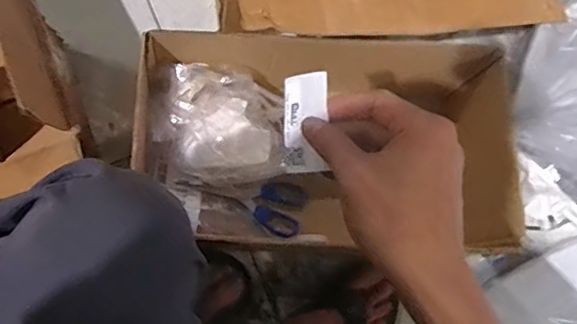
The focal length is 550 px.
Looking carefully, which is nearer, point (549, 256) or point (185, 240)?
point (185, 240)

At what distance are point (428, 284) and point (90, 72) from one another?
0.60 metres

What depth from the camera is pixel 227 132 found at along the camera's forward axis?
25.54 inches

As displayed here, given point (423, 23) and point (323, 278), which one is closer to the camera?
point (423, 23)

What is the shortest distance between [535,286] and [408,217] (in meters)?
0.46

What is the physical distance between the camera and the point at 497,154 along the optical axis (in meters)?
0.65

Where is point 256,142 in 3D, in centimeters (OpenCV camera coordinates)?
(-3.9, -2.3, 65.9)

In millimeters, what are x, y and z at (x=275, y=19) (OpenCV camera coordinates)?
(-14, -156, 594)

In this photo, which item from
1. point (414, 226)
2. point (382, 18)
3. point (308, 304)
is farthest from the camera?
point (308, 304)

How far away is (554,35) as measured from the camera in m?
0.69

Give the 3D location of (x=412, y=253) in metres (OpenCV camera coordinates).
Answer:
(0.061, 0.046, 0.290)

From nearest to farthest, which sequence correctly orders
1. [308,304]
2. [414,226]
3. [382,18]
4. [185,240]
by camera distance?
[185,240] → [414,226] → [382,18] → [308,304]

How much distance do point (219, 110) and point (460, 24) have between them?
0.958 ft

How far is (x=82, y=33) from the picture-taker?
2.406ft

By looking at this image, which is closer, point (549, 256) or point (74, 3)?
point (549, 256)

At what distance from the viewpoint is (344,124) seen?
0.36 meters

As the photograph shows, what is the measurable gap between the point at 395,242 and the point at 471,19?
43.1cm

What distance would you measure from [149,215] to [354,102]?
16.4 centimetres

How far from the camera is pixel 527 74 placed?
749mm

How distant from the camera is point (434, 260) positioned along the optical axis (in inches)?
11.32

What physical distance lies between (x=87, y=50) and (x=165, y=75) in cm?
16.7

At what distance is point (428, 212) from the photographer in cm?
29.4

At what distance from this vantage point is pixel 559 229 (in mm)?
656
